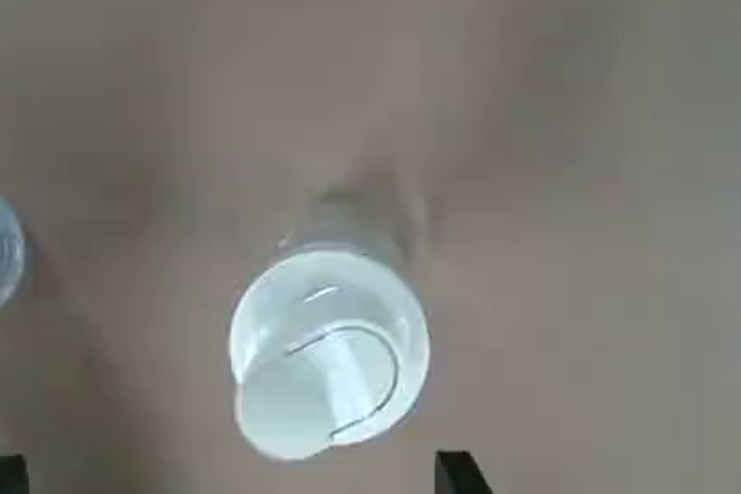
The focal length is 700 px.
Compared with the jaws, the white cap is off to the right.
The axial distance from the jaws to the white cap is 0.9 inches.
